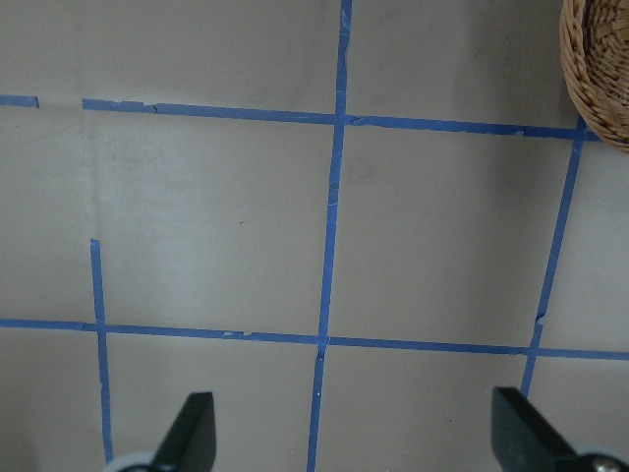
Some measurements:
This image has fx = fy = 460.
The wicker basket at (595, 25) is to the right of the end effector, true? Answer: yes
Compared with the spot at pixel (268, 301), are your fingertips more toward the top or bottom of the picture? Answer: bottom
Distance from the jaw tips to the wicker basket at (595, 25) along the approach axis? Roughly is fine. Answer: 27 centimeters
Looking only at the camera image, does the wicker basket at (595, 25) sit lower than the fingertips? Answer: no
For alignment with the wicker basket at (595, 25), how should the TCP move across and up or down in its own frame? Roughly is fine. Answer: 24 centimeters to the right and 22 centimeters up
